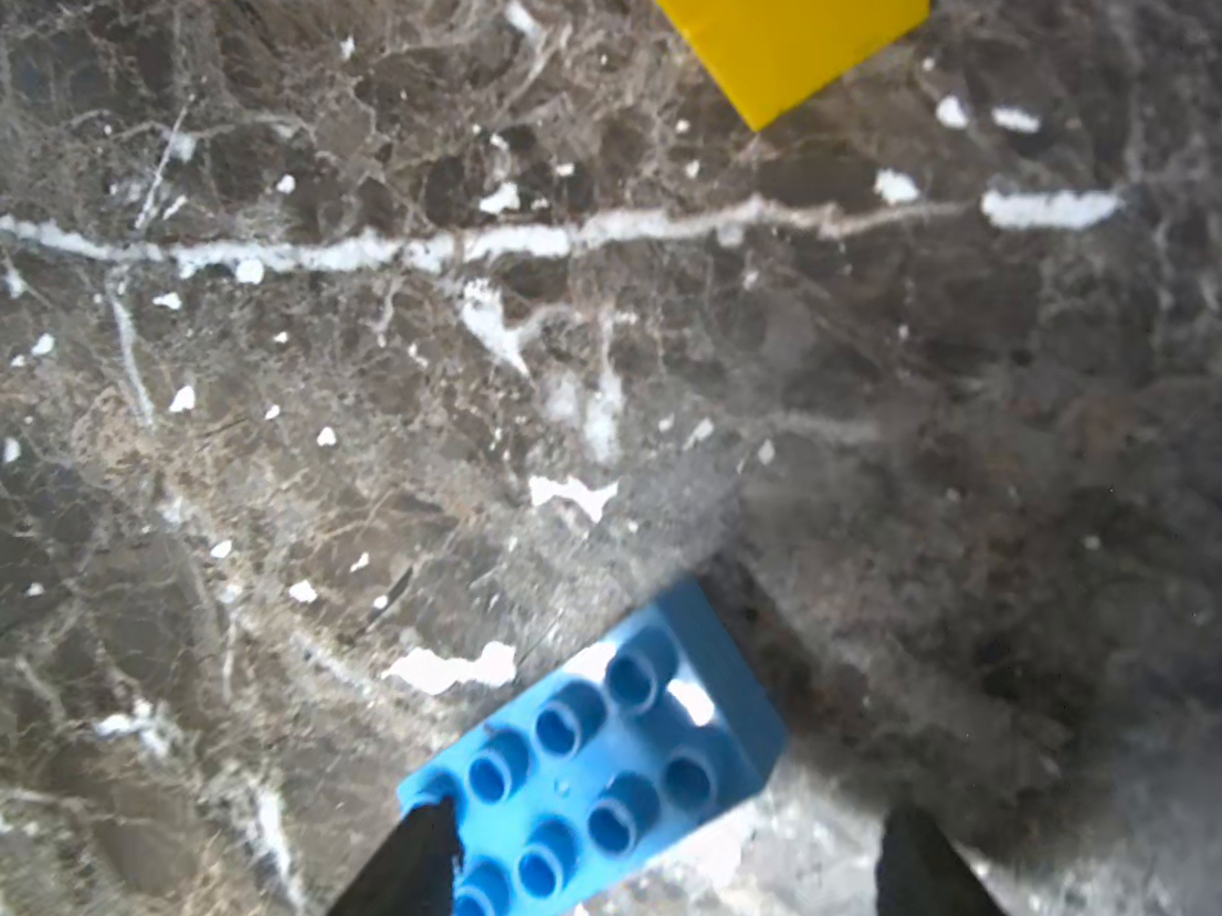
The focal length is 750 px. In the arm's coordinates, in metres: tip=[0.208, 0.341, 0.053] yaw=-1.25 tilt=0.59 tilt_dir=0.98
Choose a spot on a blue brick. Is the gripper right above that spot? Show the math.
Blue brick: pixel (643, 738)
Spot straight below the gripper: (710, 765)
Gap right in the picture ≈ -0.012 m
Gap up in the picture ≈ 0.002 m
Picture right, in the arm's axes = (cos(yaw), sin(yaw)) = (cos(-1.25), sin(-1.25)) = (0.315, -0.949)
Picture up, in the arm's axes = (-sin(yaw), cos(yaw)) = (0.949, 0.315)
Move = gap right · picture right + gap up · picture up = -0.012 · (0.315, -0.949) + 0.002 · (0.949, 0.315) = (-0.002, 0.012) m
Goal = tip + move = (0.208, 0.341) + (-0.002, 0.012) = (0.206, 0.353) m
Distance to move = √((-0.002)² + 0.012²) = 0.012 m
Lined up (within 0.02 m)? 0.012 < 0.02, so yes
